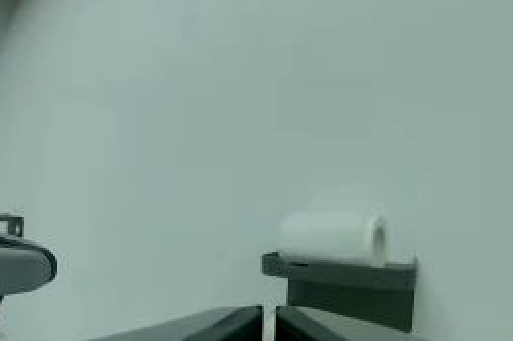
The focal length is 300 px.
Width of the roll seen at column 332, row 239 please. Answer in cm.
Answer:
It measures about 4.8 cm.
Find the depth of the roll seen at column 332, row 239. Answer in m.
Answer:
Roughly 0.280 m.
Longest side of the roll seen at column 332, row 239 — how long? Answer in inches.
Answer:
My estimate is 4.4 in.
